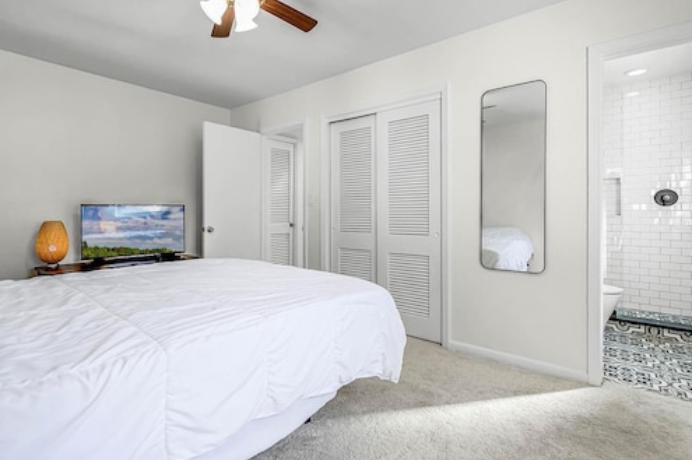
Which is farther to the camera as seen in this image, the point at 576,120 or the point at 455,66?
the point at 455,66

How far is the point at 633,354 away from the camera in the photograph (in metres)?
3.14

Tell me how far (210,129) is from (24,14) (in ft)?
5.82

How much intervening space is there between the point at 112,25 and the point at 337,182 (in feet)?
7.83

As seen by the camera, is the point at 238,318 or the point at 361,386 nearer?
the point at 238,318

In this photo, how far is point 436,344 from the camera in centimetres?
328

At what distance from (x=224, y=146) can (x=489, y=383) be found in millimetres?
3447

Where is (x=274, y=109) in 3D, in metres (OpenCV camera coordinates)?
(-0.89, -1.48, 4.44)

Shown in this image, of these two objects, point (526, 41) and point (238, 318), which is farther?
point (526, 41)

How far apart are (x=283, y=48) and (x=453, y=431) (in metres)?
3.09

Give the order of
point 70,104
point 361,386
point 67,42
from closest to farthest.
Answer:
point 361,386
point 67,42
point 70,104

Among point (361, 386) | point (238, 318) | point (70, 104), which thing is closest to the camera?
point (238, 318)

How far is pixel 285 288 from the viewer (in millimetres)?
1868

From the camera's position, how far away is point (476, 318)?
305 cm

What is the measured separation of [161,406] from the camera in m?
1.06

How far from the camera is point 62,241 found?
10.3 feet

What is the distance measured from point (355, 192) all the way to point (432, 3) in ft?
5.97

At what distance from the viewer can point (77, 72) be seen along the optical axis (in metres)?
3.45

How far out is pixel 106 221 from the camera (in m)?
3.52

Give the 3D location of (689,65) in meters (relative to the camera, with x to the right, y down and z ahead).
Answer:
(3.24, -1.57, 3.69)

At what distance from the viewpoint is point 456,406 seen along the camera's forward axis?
7.29 feet

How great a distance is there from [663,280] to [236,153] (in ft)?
15.7

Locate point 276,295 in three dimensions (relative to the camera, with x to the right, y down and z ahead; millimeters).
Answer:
(-333, 304, 1717)
